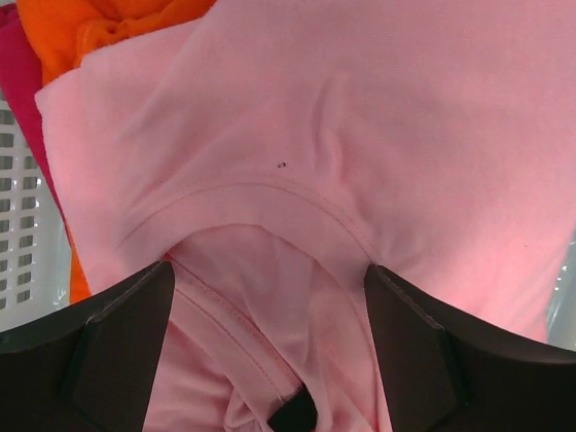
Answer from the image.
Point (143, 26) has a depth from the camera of 0.142 metres.
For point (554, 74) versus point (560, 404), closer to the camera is point (560, 404).
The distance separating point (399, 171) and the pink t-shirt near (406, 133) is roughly 0.013 metres.
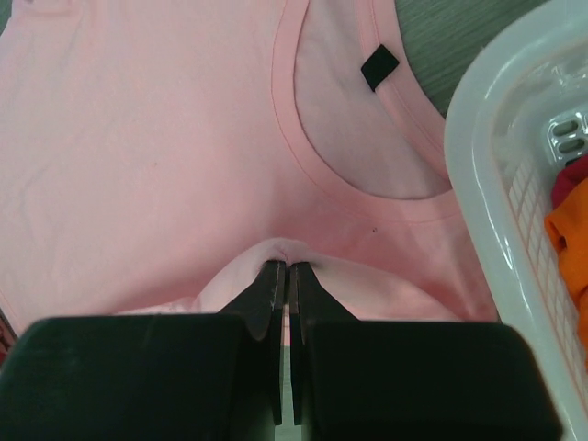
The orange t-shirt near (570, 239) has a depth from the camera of 0.153 metres.
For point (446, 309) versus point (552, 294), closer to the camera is point (552, 294).
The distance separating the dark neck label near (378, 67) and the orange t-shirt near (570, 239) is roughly 0.134 metres.
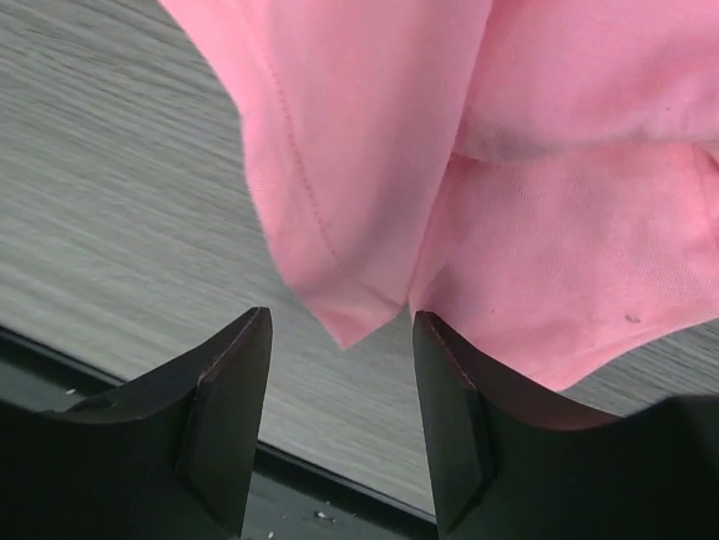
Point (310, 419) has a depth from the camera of 0.192 metres.
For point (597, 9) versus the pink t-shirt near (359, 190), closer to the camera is point (597, 9).
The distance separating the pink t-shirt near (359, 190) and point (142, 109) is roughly 0.073 metres.
